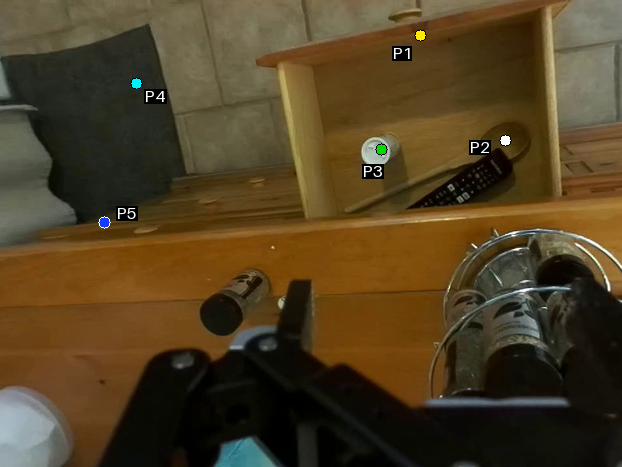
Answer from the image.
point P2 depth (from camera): 26.2 inches
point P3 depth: 25.5 inches
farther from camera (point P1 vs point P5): Point P5
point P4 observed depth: 58.3 inches
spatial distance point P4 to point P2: 46.6 inches
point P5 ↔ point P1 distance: 29.4 inches
